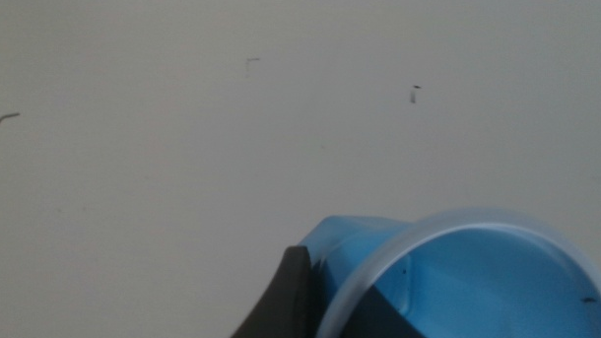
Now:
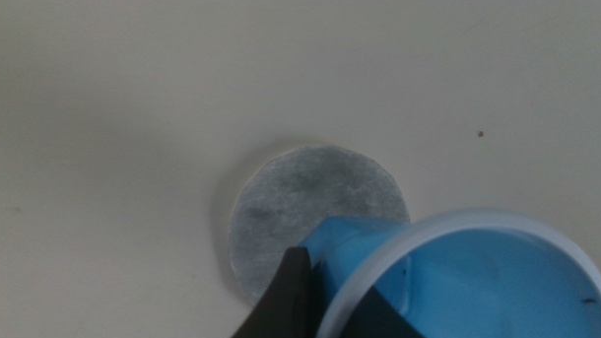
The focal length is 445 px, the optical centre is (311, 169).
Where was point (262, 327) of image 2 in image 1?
on the gripper
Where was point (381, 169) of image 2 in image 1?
out of view
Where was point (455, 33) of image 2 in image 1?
out of view
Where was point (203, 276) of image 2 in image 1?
out of view
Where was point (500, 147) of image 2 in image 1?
out of view
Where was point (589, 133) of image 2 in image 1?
out of view
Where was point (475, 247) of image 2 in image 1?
moved
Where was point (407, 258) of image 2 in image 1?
moved
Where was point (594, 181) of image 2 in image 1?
out of view
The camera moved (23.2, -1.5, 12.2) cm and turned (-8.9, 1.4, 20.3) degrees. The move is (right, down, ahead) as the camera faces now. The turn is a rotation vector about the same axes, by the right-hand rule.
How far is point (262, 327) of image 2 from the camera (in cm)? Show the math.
In image 1: it moves with the camera, so can't triangulate
Depth by eye ≈ 7.8 cm
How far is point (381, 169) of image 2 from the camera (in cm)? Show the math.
In image 1: out of view, so can't triangulate
Depth by eye ≈ 21.5 cm
